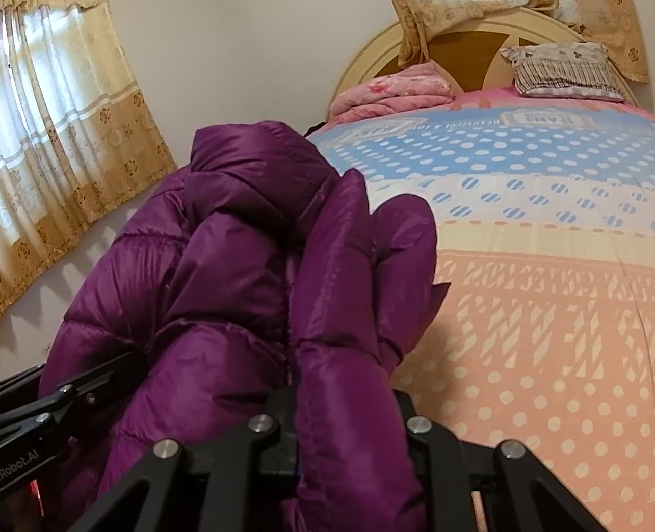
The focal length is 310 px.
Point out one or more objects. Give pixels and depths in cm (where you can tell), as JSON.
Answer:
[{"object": "fringed pillow", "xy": [566, 68]}, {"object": "wide bed", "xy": [599, 346], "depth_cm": 16.4}]

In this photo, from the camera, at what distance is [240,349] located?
0.369ft

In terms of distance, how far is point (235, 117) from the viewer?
1.959 m

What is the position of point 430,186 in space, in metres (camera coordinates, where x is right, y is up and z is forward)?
(0.163, 0.129, 0.474)

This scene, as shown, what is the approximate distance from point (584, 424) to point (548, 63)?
156.1 centimetres

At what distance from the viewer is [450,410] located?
17.9 cm

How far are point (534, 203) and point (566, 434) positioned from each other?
316mm

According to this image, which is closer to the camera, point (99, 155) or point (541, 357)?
point (541, 357)

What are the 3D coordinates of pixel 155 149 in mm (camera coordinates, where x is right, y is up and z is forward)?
(-955, 663, 1478)

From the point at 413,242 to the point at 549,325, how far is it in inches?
6.36

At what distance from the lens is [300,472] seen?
6.5 cm

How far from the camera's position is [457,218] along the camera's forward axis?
14.85 inches

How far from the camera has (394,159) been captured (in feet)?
2.143

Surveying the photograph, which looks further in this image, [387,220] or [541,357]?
[541,357]

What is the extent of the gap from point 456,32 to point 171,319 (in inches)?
71.42

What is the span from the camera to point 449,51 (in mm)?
1302

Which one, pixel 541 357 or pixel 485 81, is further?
pixel 485 81

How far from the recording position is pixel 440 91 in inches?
46.13
